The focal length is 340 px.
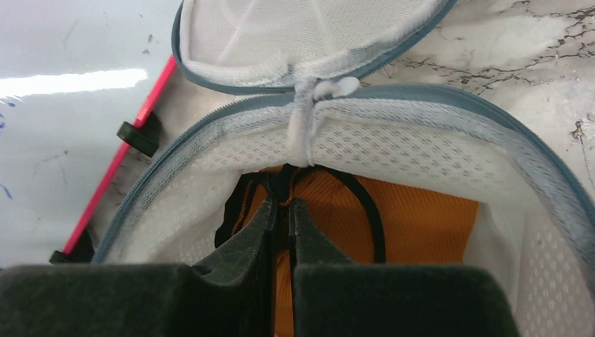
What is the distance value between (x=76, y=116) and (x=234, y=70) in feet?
0.618

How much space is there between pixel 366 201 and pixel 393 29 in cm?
7.5

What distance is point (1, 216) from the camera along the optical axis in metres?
0.297

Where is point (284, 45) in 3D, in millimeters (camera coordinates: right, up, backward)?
(-5, 51, -140)

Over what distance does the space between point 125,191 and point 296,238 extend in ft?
0.886

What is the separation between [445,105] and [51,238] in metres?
0.337

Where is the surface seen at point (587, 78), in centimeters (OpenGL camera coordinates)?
(13.6, 4.2, -15.7)

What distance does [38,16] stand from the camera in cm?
23.8

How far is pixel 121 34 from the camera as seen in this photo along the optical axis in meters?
0.239

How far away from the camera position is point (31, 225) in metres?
0.298

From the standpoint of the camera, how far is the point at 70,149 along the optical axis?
270mm

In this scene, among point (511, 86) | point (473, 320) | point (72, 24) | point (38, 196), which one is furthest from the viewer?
point (38, 196)

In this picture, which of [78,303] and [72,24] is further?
[72,24]

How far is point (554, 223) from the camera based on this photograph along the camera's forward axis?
10.5 centimetres

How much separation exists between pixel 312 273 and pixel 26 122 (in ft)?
1.040

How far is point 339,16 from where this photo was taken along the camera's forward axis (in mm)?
134

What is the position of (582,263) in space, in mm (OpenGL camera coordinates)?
(84, -28, -99)

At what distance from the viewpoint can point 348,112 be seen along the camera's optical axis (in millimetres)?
117

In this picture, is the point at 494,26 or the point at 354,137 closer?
the point at 354,137

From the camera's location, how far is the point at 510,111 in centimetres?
17.2

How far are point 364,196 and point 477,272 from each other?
0.407ft

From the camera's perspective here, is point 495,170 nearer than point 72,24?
Yes

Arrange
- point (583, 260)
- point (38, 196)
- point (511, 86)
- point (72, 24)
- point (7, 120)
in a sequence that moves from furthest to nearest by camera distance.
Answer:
1. point (38, 196)
2. point (7, 120)
3. point (72, 24)
4. point (511, 86)
5. point (583, 260)
